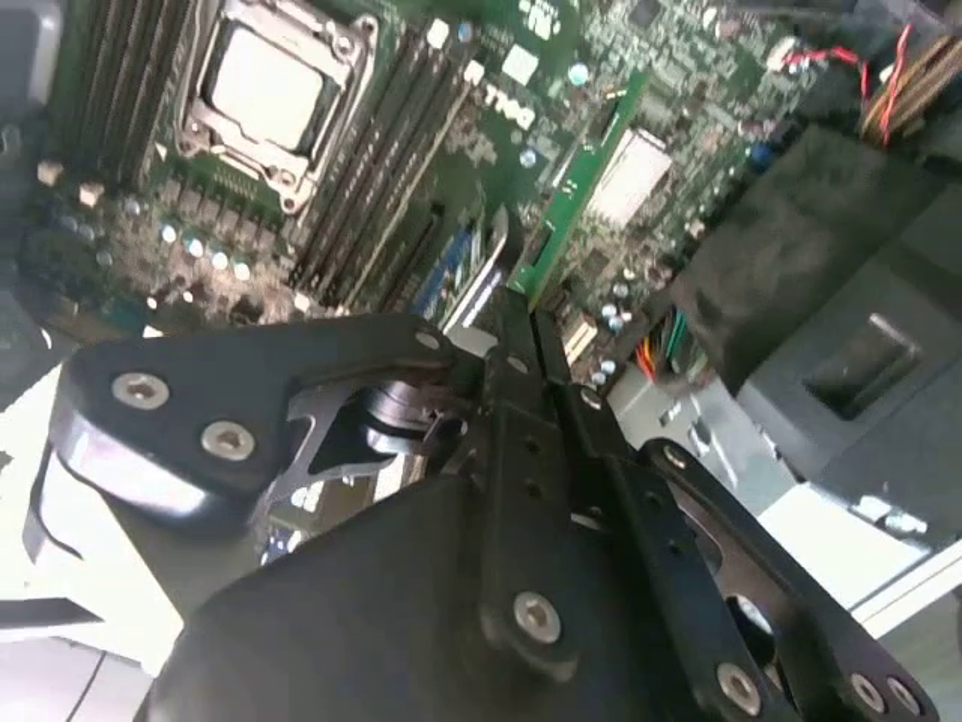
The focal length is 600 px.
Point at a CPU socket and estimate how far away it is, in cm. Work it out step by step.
Position in the image: (268, 91)
Edges: (198, 47), (348, 124)
Size in the image = √((348 − 198)² + (124 − 47)²) = 169 px
True size ≈ 7.3 cm
Depth = focal length × true size / size in the image = 600 × 7.3 / 169 = 25.9 cm
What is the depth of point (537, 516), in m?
0.080
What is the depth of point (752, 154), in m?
0.288
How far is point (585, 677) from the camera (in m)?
0.067
